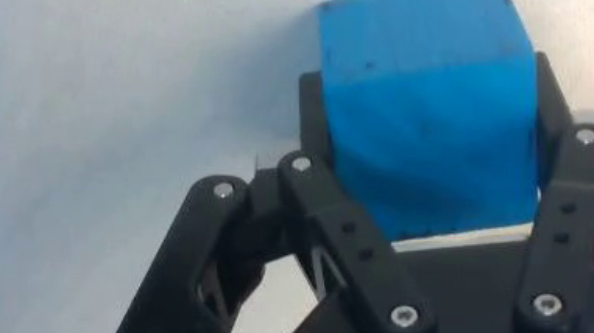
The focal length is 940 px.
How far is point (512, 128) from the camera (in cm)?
21.6
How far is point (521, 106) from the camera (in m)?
0.213
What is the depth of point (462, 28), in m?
0.226
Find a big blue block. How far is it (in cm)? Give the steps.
Position in the image: (427, 63)
Edges: (327, 121), (534, 93)
Apparent size = √((534 − 327)² + (121 − 93)²) = 209 px
Physical size ≈ 4.6 cm
Distance from the camera = focal length × physical size / apparent size = 940 × 4.6 / 209 = 20.7 cm
